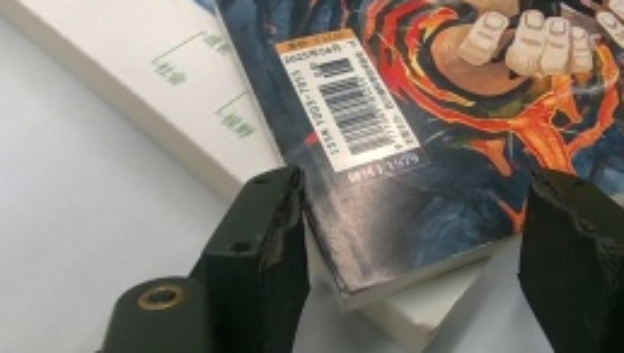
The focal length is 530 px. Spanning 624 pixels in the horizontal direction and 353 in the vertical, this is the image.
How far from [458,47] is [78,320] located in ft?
0.346

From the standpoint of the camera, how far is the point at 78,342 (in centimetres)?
11.7

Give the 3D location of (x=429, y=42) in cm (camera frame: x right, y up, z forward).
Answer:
(2.8, 3.2, 12.4)

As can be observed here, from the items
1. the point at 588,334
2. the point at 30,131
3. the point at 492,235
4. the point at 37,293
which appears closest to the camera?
the point at 588,334

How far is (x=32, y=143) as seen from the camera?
146 mm

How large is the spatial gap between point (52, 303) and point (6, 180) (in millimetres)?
37

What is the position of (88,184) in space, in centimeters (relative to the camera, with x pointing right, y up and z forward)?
(-5.5, -0.2, 13.9)

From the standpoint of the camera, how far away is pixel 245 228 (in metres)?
0.079

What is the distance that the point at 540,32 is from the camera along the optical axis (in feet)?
0.416

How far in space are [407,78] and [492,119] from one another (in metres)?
0.021

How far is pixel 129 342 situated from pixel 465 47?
9.7 centimetres

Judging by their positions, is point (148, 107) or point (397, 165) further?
point (148, 107)

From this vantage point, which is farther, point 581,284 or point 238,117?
point 238,117

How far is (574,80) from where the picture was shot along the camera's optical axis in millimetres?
117

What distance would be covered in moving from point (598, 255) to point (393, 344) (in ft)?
0.183

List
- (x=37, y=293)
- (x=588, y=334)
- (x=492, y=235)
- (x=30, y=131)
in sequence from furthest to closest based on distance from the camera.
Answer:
(x=30, y=131), (x=37, y=293), (x=492, y=235), (x=588, y=334)

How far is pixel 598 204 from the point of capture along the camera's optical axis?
0.260ft

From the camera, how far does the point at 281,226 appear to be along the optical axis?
0.279 feet

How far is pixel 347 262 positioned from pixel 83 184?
0.259 feet

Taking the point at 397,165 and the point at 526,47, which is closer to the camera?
the point at 397,165

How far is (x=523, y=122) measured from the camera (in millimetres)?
109

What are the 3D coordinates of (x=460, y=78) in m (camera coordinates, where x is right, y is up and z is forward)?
(0.034, 0.022, 0.116)

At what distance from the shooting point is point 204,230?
0.428 feet
